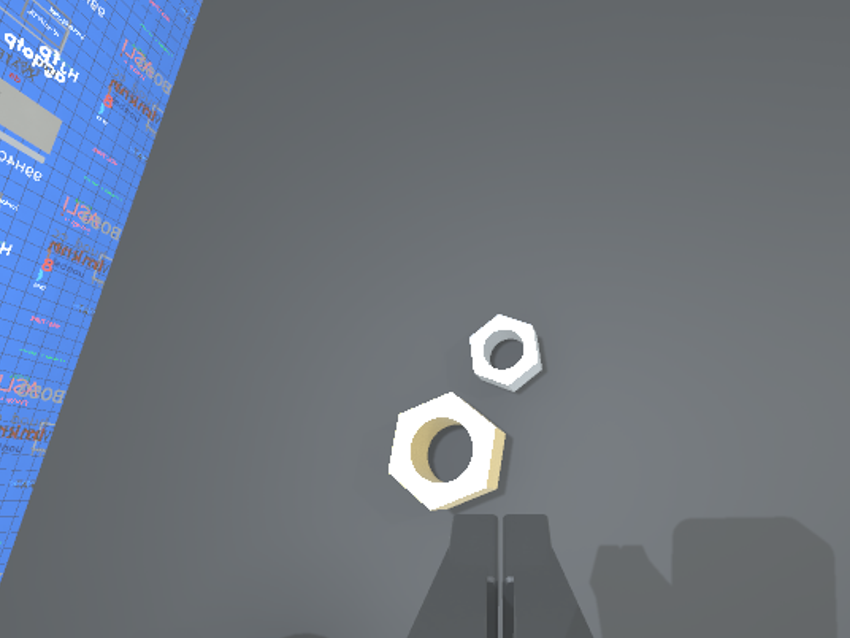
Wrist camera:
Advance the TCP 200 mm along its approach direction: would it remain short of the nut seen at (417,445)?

No

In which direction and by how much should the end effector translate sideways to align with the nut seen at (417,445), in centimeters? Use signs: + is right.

-3.3

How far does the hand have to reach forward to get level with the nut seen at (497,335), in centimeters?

13.4

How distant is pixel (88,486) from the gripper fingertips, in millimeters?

250

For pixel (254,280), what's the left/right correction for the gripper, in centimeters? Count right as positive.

-11.9

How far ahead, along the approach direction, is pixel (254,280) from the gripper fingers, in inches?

7.2

